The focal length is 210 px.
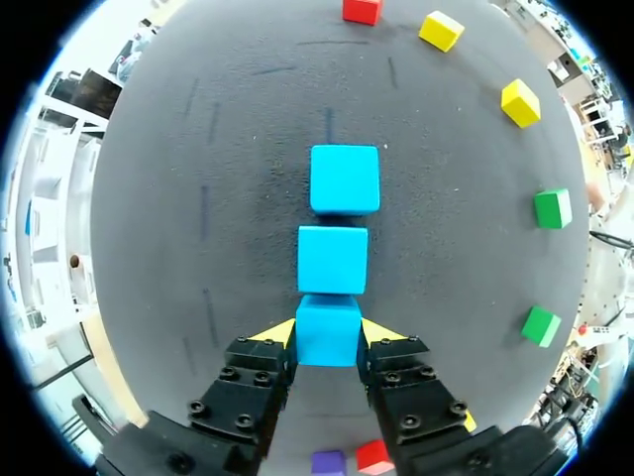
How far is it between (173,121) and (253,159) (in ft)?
0.32

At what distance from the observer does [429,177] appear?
11.5cm

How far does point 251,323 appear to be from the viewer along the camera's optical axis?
0.409 feet

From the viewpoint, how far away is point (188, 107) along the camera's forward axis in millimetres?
118

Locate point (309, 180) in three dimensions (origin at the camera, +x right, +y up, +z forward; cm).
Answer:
(-1.0, 3.6, 11.8)

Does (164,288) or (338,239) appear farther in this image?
(164,288)

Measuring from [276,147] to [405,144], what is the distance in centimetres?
8.1

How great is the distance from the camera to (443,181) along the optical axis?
0.12 metres

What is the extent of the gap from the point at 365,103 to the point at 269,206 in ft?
0.30

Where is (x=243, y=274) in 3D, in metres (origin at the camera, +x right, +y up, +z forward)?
(-0.052, -0.020, 0.123)

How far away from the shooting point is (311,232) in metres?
0.09

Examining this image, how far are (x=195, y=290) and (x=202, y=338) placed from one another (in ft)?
0.13

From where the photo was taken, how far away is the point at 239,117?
0.12 m

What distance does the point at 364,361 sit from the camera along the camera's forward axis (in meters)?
0.08

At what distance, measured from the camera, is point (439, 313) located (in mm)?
120

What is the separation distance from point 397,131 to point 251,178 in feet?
0.32

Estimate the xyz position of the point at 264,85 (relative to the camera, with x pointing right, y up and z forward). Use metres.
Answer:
(-0.045, 0.114, 0.115)

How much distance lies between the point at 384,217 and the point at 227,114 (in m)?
0.13

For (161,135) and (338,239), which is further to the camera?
(161,135)

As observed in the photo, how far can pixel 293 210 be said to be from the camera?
120 millimetres
